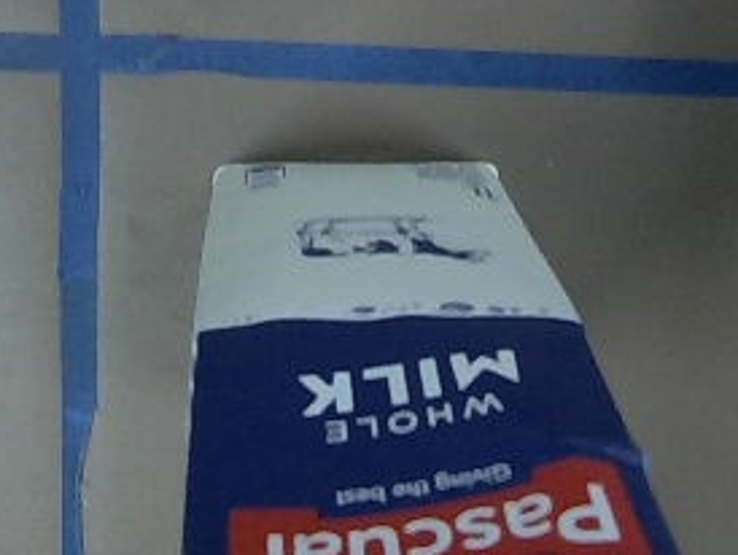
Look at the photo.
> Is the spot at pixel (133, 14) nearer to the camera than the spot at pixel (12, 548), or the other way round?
I'd say the spot at pixel (133, 14).
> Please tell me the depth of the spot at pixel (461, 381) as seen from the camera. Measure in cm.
Roughly 20.6 centimetres.
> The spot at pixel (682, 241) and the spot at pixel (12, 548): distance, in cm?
Roughly 20.9 centimetres.
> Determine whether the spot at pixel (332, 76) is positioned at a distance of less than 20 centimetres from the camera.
no
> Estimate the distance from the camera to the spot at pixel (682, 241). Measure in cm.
Roughly 34.3 centimetres from the viewpoint.
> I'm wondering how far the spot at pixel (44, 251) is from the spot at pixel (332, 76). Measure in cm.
Looks like 9.0 centimetres.
